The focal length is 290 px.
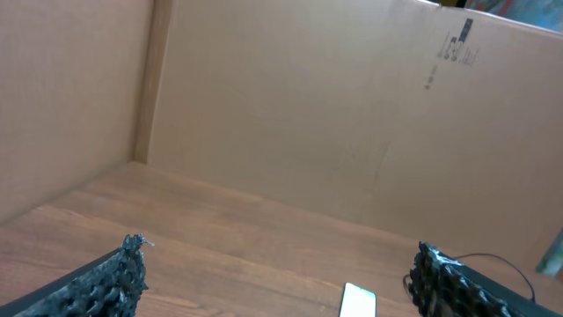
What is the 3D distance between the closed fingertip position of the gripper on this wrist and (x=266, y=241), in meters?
0.726

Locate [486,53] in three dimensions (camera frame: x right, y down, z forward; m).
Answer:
(0.642, -0.332, 0.888)

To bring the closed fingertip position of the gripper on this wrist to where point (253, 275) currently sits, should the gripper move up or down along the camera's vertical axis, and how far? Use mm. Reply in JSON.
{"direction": "down", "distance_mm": 232}

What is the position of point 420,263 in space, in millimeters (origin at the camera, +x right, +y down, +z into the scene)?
(46, 35, 95)

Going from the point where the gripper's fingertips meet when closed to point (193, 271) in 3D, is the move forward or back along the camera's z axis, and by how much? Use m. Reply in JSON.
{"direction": "forward", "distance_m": 0.520}

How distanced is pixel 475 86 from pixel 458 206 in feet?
1.359

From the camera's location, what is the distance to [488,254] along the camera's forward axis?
104.8 cm

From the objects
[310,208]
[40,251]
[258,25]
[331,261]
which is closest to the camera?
[40,251]

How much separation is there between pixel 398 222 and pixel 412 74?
520 mm

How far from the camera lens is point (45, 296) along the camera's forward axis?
0.201 feet

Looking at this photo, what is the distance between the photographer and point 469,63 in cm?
89.9

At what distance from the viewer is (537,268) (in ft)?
3.429

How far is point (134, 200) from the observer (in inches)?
32.04

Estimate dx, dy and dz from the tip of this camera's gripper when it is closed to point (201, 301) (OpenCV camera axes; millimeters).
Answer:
(-154, 240, 451)

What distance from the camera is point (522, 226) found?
1.013 m

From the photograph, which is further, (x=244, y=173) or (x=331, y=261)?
(x=244, y=173)

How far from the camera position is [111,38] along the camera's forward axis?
2.615ft

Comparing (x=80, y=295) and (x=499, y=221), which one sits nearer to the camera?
(x=80, y=295)

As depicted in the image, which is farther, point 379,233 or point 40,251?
point 379,233

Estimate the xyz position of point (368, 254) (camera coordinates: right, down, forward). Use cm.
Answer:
(25.9, 29.0, 86.2)

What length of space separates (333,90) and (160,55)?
1.965ft

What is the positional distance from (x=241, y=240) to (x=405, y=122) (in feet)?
2.148

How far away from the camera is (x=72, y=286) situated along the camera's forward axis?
66 mm

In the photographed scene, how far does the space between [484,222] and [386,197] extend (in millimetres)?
364

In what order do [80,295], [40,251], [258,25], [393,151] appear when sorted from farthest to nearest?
[393,151]
[258,25]
[40,251]
[80,295]

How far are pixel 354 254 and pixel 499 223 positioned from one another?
1.947 feet

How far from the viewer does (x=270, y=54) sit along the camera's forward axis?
939mm
